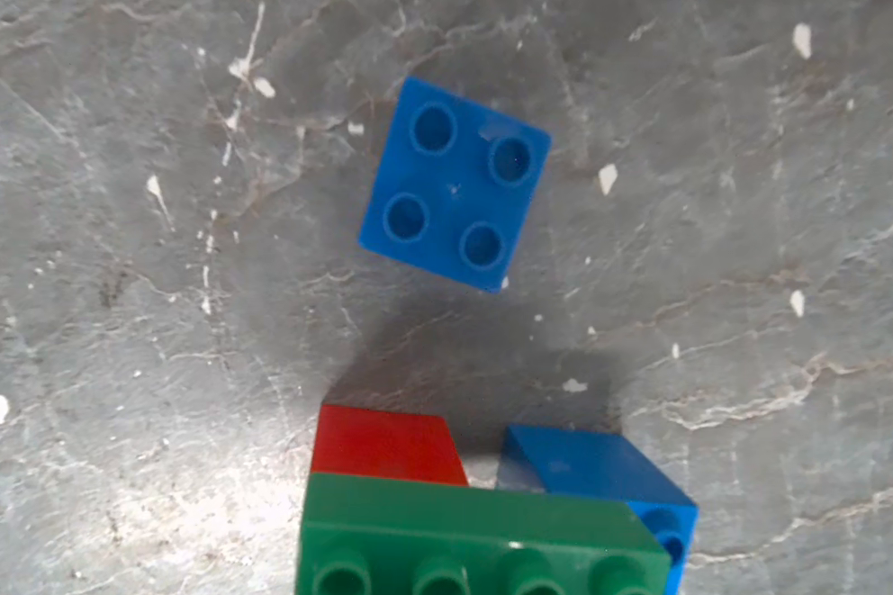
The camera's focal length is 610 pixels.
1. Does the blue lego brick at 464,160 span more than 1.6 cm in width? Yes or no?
yes
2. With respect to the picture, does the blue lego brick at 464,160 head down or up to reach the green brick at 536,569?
down
